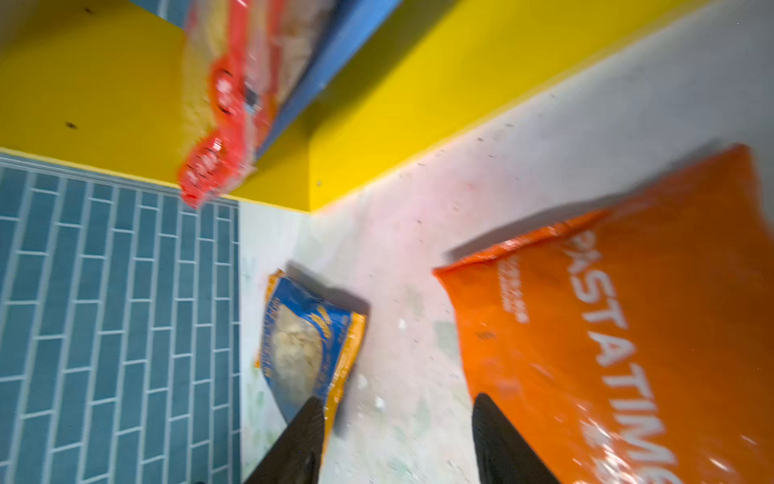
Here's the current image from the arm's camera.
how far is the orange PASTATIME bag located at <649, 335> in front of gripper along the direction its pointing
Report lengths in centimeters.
4 centimeters
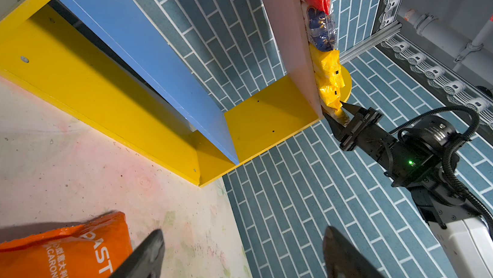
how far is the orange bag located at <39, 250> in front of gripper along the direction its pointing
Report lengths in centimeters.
6 centimeters
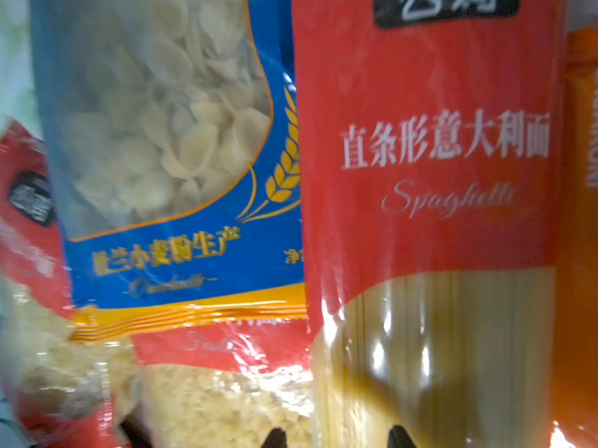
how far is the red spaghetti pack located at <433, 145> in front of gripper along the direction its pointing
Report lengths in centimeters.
2 centimeters
